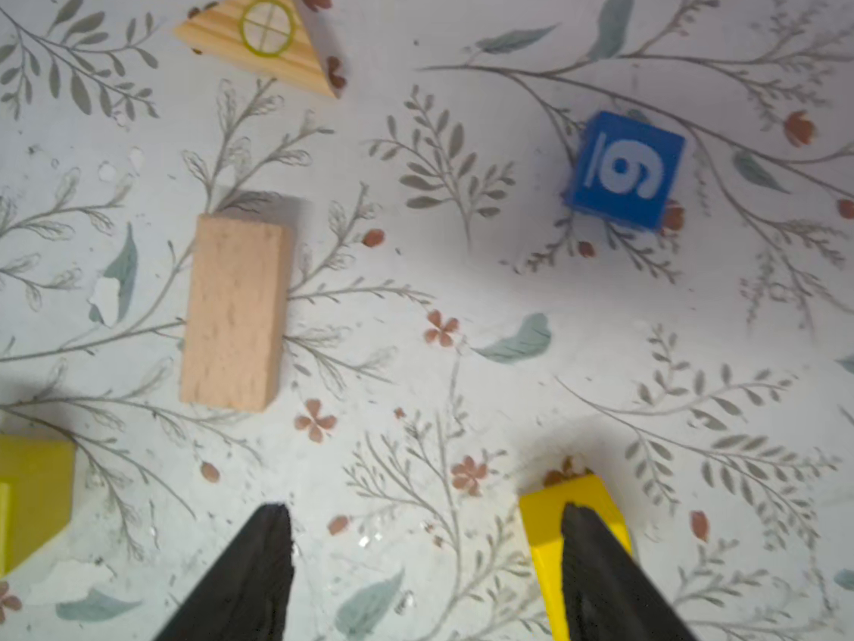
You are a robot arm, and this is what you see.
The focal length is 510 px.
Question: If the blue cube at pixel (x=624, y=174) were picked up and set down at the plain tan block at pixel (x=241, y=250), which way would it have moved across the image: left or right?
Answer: Left

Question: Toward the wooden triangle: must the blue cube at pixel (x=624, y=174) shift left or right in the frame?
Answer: Left

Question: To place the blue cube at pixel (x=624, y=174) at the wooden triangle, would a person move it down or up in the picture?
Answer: Up

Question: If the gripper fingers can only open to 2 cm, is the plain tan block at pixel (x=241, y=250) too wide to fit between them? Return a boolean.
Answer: True

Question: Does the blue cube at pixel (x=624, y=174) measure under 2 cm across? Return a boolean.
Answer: False

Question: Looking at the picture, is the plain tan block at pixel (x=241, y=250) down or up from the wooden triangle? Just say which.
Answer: Down

